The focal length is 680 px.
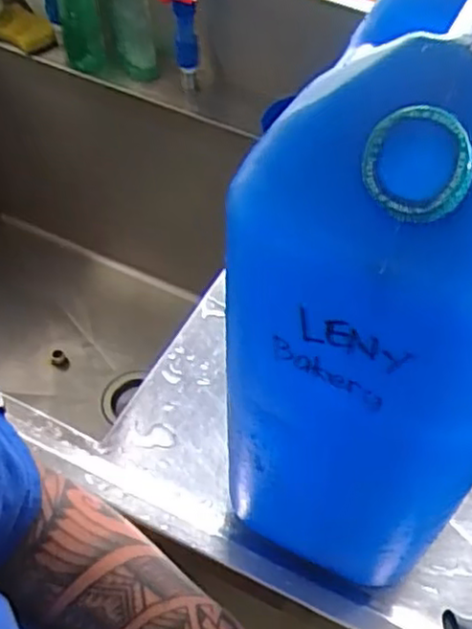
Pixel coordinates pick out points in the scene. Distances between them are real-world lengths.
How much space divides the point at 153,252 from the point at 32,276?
0.726 ft

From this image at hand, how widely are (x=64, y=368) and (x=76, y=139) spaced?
1.139 ft

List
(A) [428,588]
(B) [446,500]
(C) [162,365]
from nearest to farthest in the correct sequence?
1. (B) [446,500]
2. (A) [428,588]
3. (C) [162,365]

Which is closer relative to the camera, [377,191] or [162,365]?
[377,191]

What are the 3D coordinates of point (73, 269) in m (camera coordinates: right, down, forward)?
(-0.279, -0.076, 1.197)

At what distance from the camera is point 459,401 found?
1.008 feet

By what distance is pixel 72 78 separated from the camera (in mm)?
961

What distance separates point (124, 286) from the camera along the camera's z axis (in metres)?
1.180

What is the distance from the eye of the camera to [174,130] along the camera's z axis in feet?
3.104

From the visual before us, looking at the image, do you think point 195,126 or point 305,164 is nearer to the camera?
point 305,164

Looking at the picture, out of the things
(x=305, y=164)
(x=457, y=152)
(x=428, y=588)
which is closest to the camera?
(x=457, y=152)

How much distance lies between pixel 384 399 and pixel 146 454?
33.7 cm

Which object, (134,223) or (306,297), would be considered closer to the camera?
(306,297)

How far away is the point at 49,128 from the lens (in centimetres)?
105.4

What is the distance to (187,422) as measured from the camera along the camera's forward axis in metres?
0.635

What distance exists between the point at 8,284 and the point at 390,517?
94.4cm

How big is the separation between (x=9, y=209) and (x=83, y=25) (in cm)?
38.4

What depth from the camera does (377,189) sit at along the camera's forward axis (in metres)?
0.246

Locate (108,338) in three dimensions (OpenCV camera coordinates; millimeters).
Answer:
(-223, 43, 1209)

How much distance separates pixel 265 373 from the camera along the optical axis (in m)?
0.371

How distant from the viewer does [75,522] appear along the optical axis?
0.414 metres

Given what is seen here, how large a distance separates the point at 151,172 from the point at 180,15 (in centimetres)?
25.5

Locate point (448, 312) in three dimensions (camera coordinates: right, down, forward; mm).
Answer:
(85, -1, 271)
